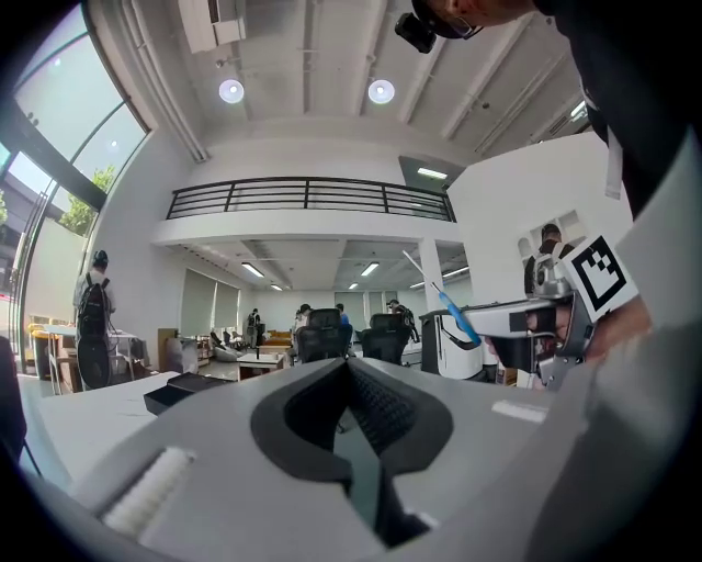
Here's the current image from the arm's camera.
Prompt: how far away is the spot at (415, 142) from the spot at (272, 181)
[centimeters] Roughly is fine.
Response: 361

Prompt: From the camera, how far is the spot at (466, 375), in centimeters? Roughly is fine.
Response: 156

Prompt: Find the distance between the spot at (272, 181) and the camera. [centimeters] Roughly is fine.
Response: 283

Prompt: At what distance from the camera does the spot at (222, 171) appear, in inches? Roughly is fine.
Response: 108

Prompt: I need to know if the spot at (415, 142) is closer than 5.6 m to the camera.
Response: Yes.

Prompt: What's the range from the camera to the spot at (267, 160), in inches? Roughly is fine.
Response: 115

